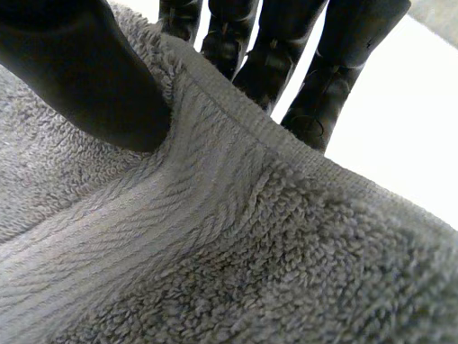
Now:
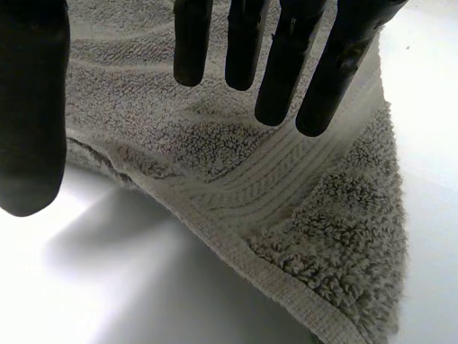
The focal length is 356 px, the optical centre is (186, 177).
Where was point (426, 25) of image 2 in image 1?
out of view
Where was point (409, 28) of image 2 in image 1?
[454, 131]
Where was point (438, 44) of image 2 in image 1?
out of view
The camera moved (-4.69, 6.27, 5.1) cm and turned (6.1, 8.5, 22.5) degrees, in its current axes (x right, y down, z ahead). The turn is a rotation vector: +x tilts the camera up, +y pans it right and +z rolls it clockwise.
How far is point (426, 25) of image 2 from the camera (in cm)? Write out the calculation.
Same point in image 1: out of view, so can't triangulate
Depth ≈ 43.0 cm
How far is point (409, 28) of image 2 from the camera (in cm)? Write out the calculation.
Same point in image 1: (454, 131)
Lens distortion: small
Without the rotation = (454, 131) rotated by (-6.1, -8.5, -22.5) degrees = (350, 92)
Parallax in y = 92 - 28 = 64 px
Pixels from centre = 92 - 177 = -85 px
Depth = (focal length * move down - pixels from centre * move ahead) / parallax = (356 * 6.27 - (-85) * 5.1) / 64 = (2232.12 - (-433.5)) / 64 = 2665.62 / 64 = 41.7 cm
